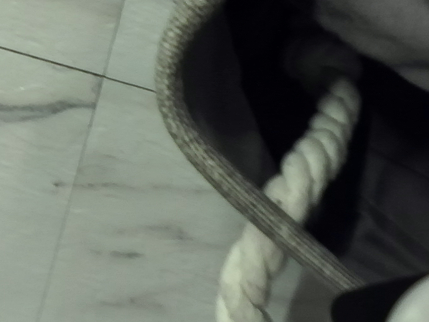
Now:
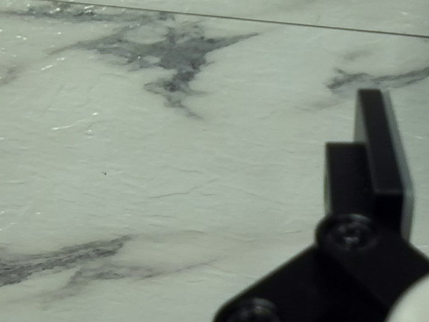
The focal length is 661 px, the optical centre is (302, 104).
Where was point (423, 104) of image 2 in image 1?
[41, 149]
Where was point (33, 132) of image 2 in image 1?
out of view
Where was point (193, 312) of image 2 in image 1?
out of view
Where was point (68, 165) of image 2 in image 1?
out of view
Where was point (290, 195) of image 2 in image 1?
out of view
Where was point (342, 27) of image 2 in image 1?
out of view
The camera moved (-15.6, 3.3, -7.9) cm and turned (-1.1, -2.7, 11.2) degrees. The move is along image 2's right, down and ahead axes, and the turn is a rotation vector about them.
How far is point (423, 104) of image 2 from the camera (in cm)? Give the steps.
Match in image 1: (41, 149)
Lens distortion: small
Corrected for the turn = (41, 149) rotated by (1.1, 2.7, -11.2) degrees = (89, 182)
Shift in x = 89 - 423 = -334 px
Pixels from centre = 89 - 302 = -213 px
Depth = (focal length × move right - pixels from centre × move ahead) / shift = (661 × (-15.6) - (-213) × (-7.9)) / (-334) = (-10311.6 - 1682.7) / (-334) = -11994.3 / (-334) = 35.9 cm
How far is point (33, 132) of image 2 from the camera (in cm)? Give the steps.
Match in image 1: out of view, so can't triangulate
Depth ≈ 33.7 cm
